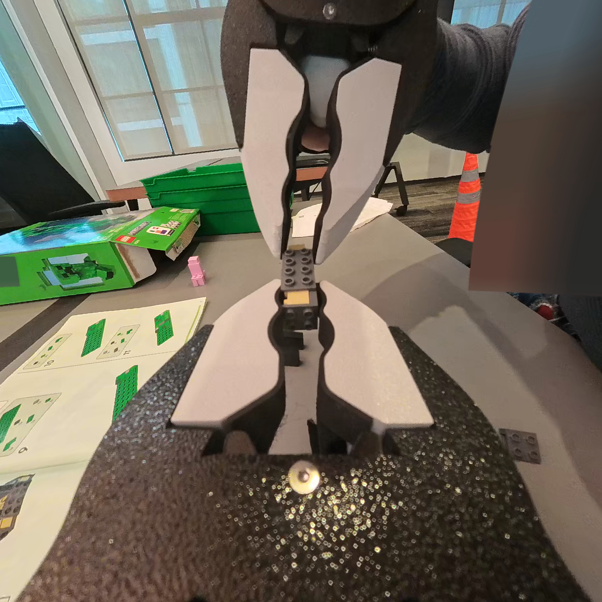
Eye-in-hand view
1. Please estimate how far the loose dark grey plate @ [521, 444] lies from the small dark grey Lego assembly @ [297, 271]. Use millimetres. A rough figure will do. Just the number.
179
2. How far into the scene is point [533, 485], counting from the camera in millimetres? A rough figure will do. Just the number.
143
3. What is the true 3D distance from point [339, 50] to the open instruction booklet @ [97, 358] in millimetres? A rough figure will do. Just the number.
324
